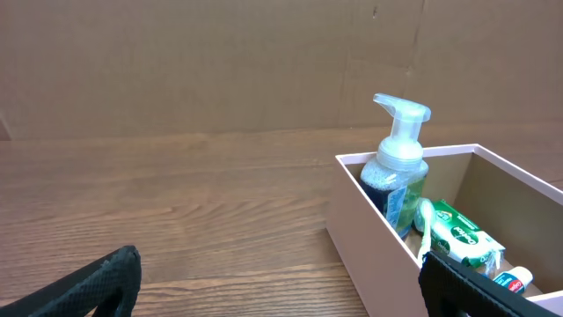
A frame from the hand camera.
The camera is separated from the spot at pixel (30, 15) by 18.3 inches.
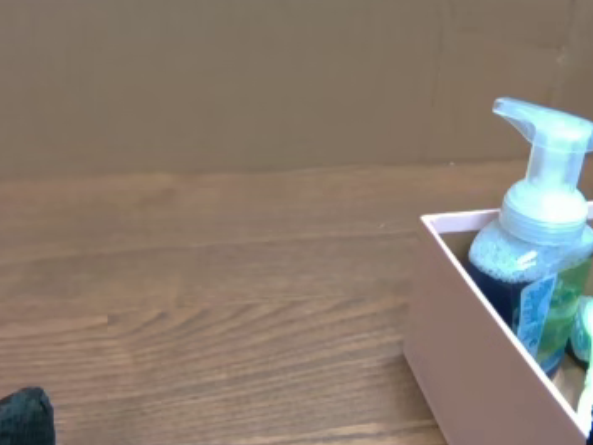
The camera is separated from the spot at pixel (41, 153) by 23.3 inches.
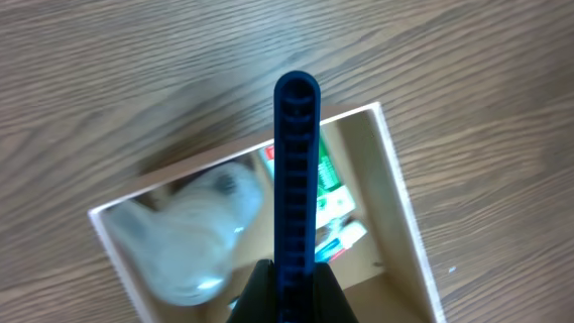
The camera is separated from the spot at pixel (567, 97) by 13.4 inches.
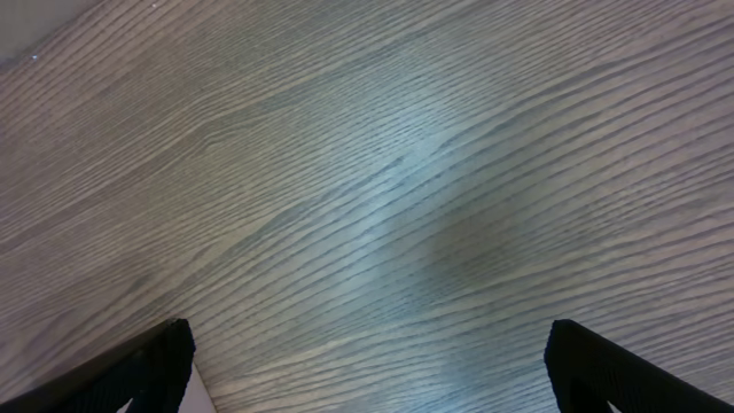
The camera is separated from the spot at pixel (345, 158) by 12.2 inches.
